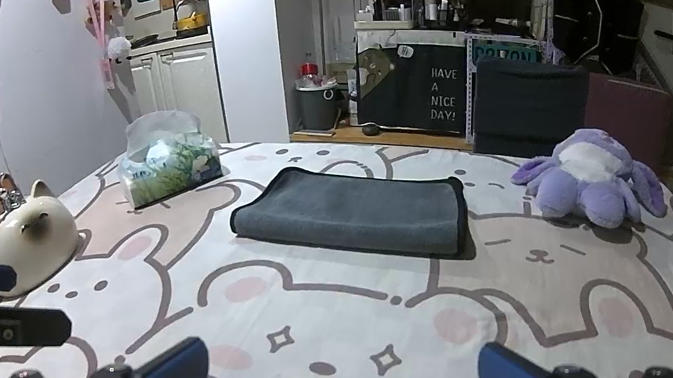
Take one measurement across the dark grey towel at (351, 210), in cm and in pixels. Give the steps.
Real size ≈ 29.9 cm
Edge pixels: (248, 204), (466, 218)
Size in the image = sqrt((466 - 248)^2 + (218 - 204)^2) = 218 px
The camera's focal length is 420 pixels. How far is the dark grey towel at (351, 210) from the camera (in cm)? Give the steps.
Depth = focal length * real size / size in the image = 420 * 29.9 / 218 = 57.6 cm
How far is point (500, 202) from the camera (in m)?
0.58
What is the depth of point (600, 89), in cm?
151.1
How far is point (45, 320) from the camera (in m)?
0.16
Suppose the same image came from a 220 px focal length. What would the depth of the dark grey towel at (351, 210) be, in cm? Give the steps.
Depth = focal length * real size / size in the image = 220 * 29.9 / 218 = 30.2 cm
